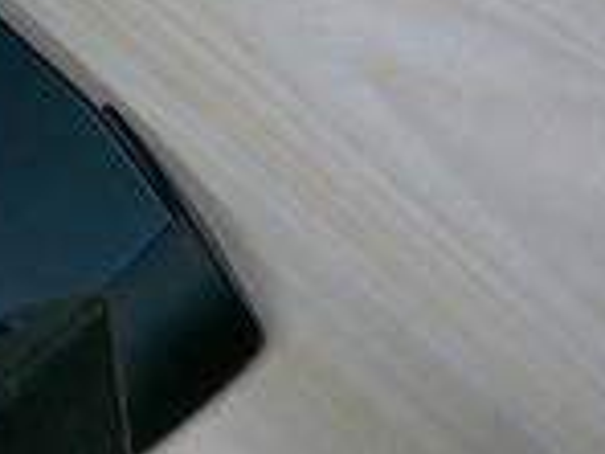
Q: quick q: the spot at pixel x=419, y=112 under 10 centimetres from the cam? Return JSON.
A: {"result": false}
Q: How far do you reckon the spot at pixel x=435, y=312 is from the spot at pixel x=419, y=112 (centimeters)? Roughly is fine. Return JSON.
A: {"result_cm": 4}
Q: Straight-line distance, the spot at pixel x=382, y=439 to the spot at pixel x=239, y=6 (centimeters)? Roughly is fine. Return JSON.
A: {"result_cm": 10}
Q: Need depth of the spot at pixel x=357, y=59 from the camera. (Unit: centimeters) Roughly is fine. Return JSON.
A: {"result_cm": 19}
